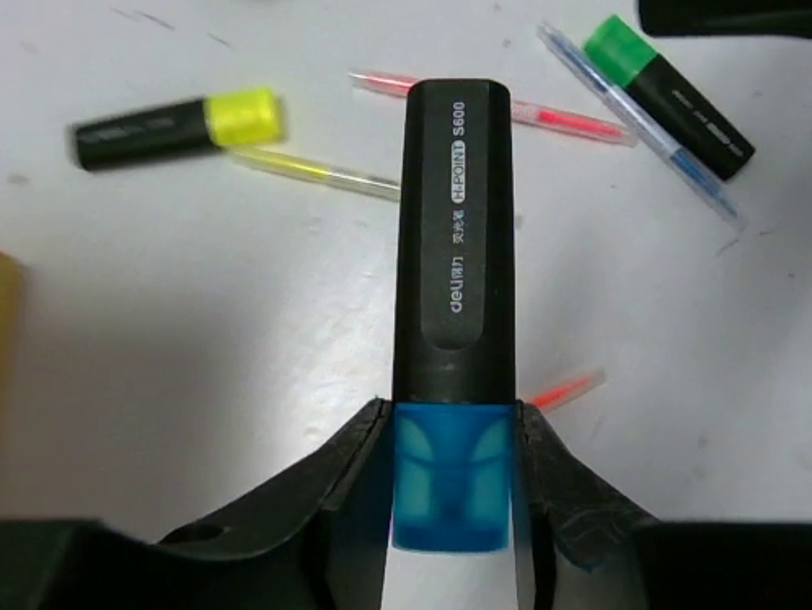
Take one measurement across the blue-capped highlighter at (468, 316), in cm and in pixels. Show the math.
Real span ~ 2.6 cm
Edge pixels: (397, 316), (514, 316)
Apparent span = 514 - 397 = 117 px
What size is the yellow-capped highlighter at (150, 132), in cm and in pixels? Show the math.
Real span ~ 10.5 cm
Edge pixels: (74, 145), (279, 112)
Apparent span = sqrt((279 - 74)**2 + (145 - 112)**2) = 208 px
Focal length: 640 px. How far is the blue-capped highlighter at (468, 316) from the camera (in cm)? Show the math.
Distance = focal length * real span / apparent span = 640 * 2.6 / 117 = 14.2 cm
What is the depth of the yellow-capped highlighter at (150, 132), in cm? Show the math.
Distance = focal length * real span / apparent span = 640 * 10.5 / 208 = 32.3 cm
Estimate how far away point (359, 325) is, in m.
0.33
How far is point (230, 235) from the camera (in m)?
0.33
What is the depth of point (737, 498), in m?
0.32
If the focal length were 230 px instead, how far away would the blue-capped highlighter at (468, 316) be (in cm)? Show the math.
Distance = focal length * real span / apparent span = 230 * 2.6 / 117 = 5.1 cm
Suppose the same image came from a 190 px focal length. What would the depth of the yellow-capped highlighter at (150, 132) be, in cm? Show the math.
Distance = focal length * real span / apparent span = 190 * 10.5 / 208 = 9.6 cm
